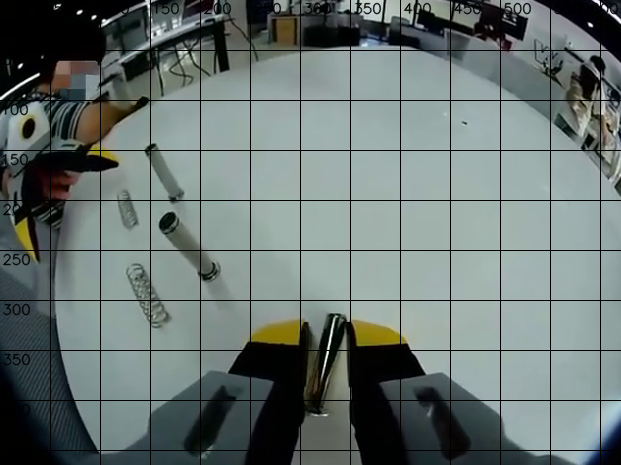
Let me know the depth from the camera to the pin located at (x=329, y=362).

10.7 centimeters

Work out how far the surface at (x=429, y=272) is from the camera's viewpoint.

14.1 centimeters

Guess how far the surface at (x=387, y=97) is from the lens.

31.0 centimeters

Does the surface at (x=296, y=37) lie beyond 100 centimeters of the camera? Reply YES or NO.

YES

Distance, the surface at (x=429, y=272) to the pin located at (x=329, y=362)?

8.9 centimeters

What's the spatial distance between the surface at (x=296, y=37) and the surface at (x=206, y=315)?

505.6 centimeters

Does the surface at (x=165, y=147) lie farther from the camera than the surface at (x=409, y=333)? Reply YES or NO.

YES

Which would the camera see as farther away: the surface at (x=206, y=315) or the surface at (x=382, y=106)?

the surface at (x=382, y=106)

